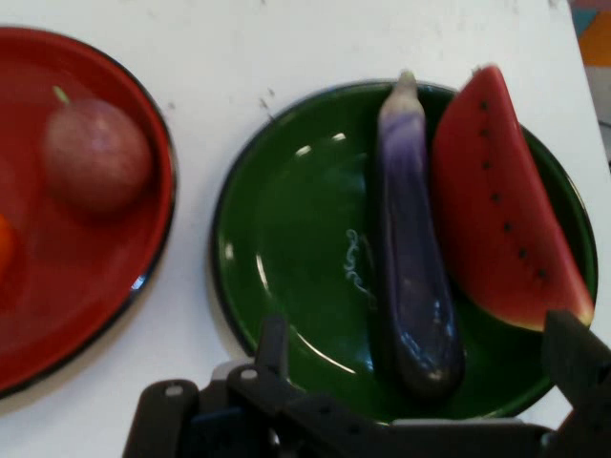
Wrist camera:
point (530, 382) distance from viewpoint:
0.317 m.
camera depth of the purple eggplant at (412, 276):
0.327 m.
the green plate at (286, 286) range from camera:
0.346 m.
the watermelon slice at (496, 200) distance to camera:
0.302 m.
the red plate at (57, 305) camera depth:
0.334 m.
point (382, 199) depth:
0.347 m.
